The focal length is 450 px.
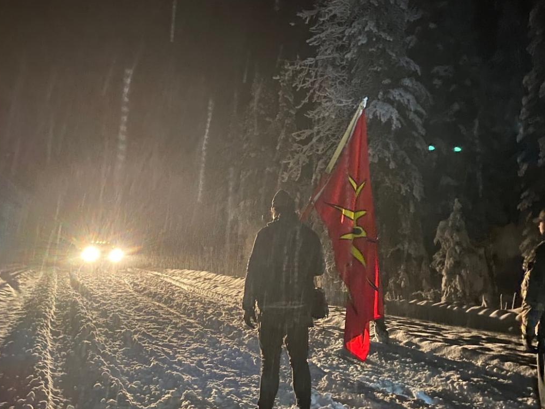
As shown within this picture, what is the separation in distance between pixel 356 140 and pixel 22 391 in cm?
492

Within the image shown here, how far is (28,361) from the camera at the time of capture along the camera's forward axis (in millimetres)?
6466

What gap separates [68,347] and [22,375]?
1722mm

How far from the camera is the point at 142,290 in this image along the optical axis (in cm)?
1799

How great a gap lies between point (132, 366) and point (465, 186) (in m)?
11.9

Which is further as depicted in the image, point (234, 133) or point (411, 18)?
point (234, 133)

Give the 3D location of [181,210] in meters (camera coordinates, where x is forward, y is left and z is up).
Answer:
(43.85, 8.89, -0.57)

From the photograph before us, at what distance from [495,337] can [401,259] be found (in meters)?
5.77

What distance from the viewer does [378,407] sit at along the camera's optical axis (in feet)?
15.9

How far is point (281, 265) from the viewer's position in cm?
421

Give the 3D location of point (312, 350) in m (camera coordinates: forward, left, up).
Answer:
(7.73, -0.69, -2.51)

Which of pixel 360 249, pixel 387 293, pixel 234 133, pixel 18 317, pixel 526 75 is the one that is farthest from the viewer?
pixel 234 133

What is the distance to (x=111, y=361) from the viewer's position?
6.58m

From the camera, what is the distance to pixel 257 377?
5974mm

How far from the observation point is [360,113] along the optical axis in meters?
5.79

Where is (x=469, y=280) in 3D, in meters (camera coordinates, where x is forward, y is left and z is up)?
(13.67, -6.00, -2.31)

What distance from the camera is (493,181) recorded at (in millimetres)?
14281

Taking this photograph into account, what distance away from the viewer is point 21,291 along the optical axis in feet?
54.0

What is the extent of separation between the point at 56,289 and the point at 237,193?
13.1 meters

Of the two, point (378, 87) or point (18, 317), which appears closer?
point (18, 317)

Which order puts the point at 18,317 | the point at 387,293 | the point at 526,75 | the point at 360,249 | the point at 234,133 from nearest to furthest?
the point at 360,249 < the point at 18,317 < the point at 526,75 < the point at 387,293 < the point at 234,133

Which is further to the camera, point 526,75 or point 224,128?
point 224,128

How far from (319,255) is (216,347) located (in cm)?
415
